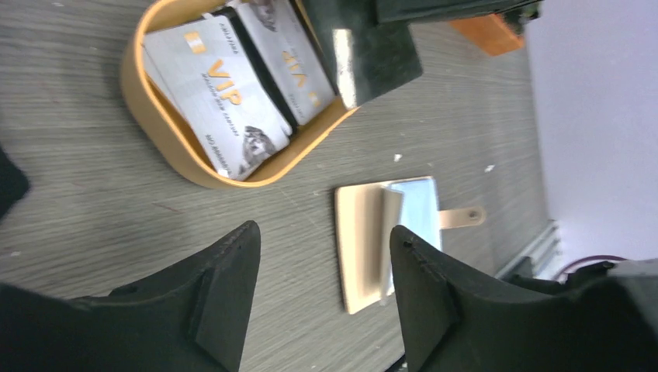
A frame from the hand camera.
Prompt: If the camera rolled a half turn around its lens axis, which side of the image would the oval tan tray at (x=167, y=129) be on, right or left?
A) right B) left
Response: A)

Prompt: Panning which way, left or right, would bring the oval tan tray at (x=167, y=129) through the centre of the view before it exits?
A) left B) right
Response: A)

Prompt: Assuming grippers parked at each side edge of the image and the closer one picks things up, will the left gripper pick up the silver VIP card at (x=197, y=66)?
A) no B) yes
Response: B)

